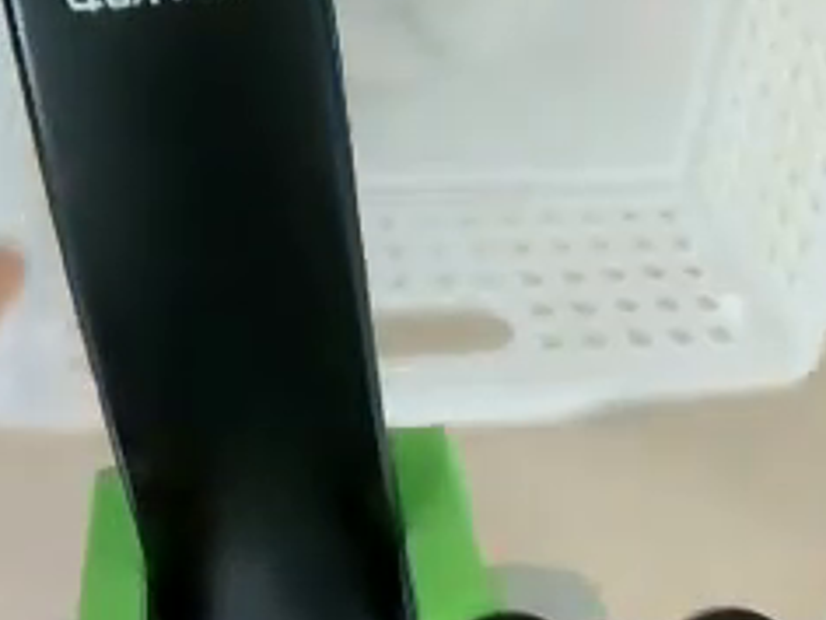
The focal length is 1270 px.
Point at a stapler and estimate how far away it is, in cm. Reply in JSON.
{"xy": [187, 187], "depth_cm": 10.9}
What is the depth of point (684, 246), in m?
0.34
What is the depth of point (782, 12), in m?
0.31
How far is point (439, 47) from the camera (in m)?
0.33
